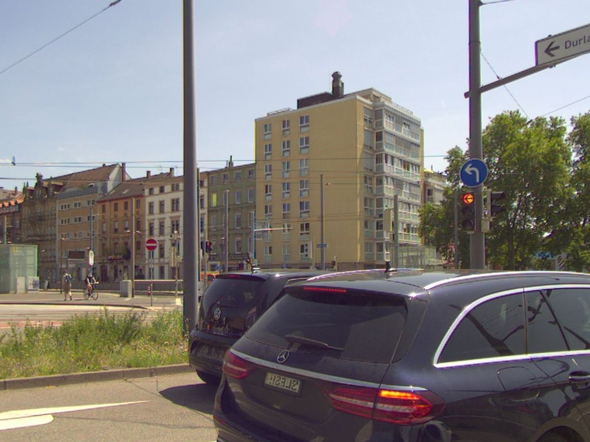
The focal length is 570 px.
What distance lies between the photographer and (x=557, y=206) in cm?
6803

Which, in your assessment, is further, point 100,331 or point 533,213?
point 533,213

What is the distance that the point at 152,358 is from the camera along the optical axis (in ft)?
25.6

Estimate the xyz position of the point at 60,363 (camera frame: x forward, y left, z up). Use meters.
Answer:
(7.14, 3.09, -1.80)

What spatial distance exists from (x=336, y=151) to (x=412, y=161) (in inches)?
590

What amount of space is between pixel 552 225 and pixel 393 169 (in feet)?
64.0

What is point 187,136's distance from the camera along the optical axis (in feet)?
34.9

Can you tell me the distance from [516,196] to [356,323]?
2787 inches

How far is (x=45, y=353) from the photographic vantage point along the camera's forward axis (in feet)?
27.0

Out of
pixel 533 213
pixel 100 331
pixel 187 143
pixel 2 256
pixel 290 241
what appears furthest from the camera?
pixel 290 241

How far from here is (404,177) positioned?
81.0 metres

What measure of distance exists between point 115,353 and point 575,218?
70863 mm

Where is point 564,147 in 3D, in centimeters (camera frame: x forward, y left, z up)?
(7121, -3009, 784)

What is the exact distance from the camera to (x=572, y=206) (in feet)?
232

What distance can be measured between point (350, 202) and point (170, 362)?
6499cm

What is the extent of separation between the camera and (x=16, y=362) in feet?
22.8

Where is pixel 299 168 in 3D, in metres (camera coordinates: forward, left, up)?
(76.85, -0.41, 6.59)

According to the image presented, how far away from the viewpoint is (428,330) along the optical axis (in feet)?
9.96

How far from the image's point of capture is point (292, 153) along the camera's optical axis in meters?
77.4

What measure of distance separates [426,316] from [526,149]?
65.6 meters

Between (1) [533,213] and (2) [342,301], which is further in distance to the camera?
(1) [533,213]

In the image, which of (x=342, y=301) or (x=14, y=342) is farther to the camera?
(x=14, y=342)

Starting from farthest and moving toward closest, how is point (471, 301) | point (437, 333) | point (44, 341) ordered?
point (44, 341) > point (471, 301) > point (437, 333)
